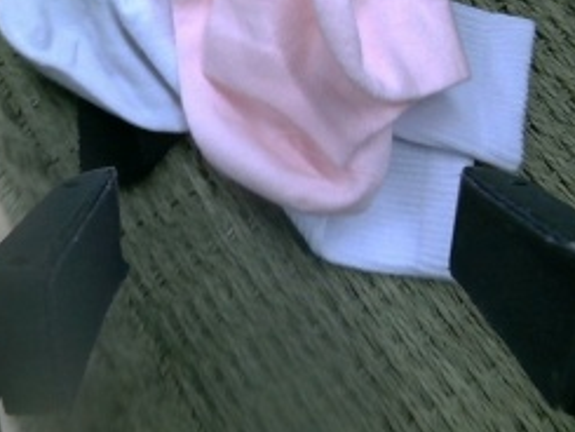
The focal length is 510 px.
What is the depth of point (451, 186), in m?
0.207
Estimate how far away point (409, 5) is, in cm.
18.4
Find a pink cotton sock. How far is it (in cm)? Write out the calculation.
Pixel: (301, 71)
Edges: (180, 57), (453, 33)
Size in pixels = √((453 - 180)² + (57 - 33)²) = 274 px
Real size ≈ 10.1 cm
Distance from the camera = focal length × real size / size in pixels = 510 × 10.1 / 274 = 18.8 cm
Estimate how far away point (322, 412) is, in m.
0.204
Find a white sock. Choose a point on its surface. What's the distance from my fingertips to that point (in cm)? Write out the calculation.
Where the fingertips would meet: at (281, 198), depth ≈ 11.2 cm
White sock: at (97, 45), depth ≈ 21.2 cm
Forward = object depth - fingertip depth = 21.2 - 11.2 = 10.0 cm
Right of the fingertips ≈ -6.8 cm
Down from the fingertips ≈ -5.8 cm
Straight-line distance = √(forward² + right² + down²) = √(10.0² + (-6.8)² + (-5.8)²) = 13.4 cm
